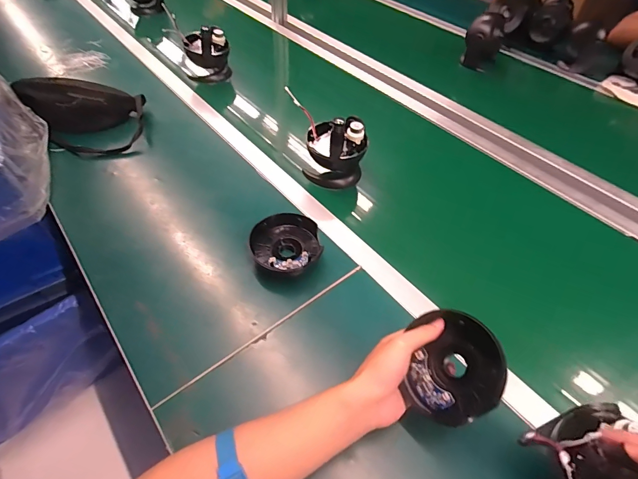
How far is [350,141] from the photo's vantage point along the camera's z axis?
688 mm

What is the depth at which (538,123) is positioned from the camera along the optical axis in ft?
4.176

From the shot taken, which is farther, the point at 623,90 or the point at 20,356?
the point at 623,90

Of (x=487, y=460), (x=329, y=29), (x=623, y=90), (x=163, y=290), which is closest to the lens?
(x=487, y=460)

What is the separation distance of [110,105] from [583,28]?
1225 mm

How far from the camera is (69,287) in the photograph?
74.5 centimetres

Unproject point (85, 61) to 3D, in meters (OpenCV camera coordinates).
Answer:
(-0.579, -0.439, 0.902)

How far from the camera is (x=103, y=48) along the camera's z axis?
3.241 ft

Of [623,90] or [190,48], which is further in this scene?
[623,90]

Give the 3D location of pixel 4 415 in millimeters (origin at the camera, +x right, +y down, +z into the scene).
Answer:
(-575, 322, 667)

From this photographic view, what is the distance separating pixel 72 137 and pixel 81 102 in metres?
0.075

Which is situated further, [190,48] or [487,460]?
[190,48]

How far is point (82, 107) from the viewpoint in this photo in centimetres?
72.7

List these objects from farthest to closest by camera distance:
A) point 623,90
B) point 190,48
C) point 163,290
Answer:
point 623,90 > point 190,48 > point 163,290

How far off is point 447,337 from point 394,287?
15.8cm

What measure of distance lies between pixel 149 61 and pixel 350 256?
79.0 centimetres

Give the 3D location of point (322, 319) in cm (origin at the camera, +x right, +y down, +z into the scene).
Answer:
(0.4, 11.7, 53.4)

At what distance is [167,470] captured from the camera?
34.8 centimetres

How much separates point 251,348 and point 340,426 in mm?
170

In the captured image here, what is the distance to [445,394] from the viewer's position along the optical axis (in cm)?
40.0

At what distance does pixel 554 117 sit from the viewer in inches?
47.90

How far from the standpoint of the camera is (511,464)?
1.409 feet

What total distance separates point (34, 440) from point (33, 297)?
0.300m
